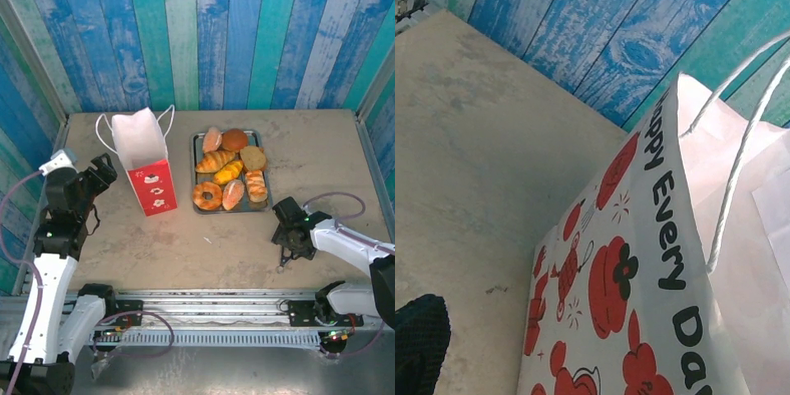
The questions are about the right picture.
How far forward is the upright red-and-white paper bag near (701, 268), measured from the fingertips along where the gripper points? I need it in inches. 2.3 inches.
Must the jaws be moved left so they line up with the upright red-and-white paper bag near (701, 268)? No.
